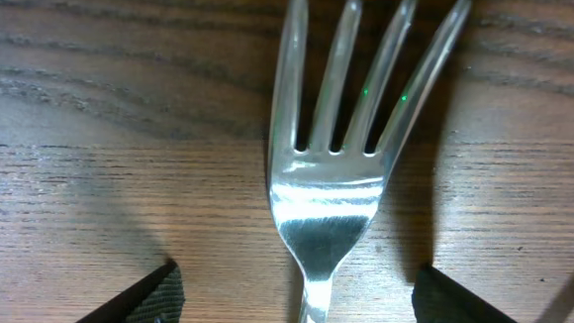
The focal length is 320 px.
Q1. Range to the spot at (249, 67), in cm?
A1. 5.8 cm

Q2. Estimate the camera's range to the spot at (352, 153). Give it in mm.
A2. 65 mm

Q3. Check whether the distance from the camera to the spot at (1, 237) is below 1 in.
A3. nope

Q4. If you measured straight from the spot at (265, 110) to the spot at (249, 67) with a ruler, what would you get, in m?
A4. 0.009 m

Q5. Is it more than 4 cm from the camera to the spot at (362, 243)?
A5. yep

